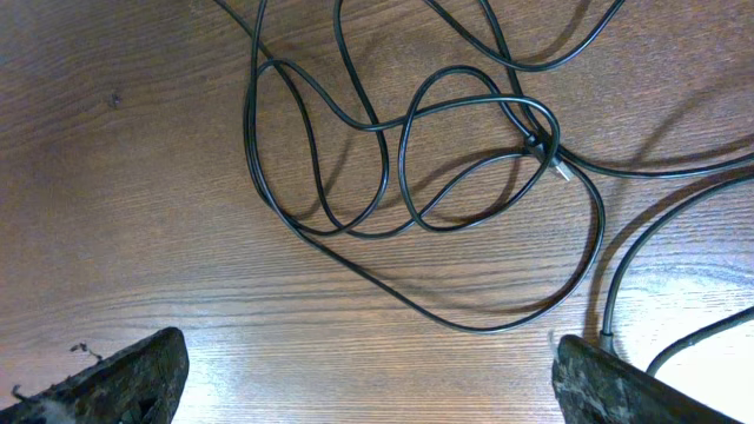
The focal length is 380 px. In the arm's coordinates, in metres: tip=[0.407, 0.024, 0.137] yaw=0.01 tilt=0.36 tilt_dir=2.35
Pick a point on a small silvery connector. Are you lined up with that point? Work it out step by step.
Small silvery connector: pixel (564, 171)
Spot straight below the gripper: (434, 229)
Gap right in the picture ≈ 0.069 m
Gap up in the picture ≈ 0.037 m
Picture right, in the arm's axes = (cos(yaw), sin(yaw)) = (cos(0.01), sin(0.01)) = (1.000, 0.010)
Picture up, in the arm's axes = (-sin(yaw), cos(yaw)) = (-0.010, 1.000)
Move = gap right * picture right + gap up * picture up = 0.069 * (1.000, 0.010) + 0.037 * (-0.010, 1.000) = (0.069, 0.038) m
New position = tip + move = (0.407, 0.024) + (0.069, 0.038) = (0.476, 0.062) m
Length of the move = sqrt(0.069^2 + 0.038^2) = 0.079 m
Lined up (within 0.02 m)? 0.079 >= 0.02, so no
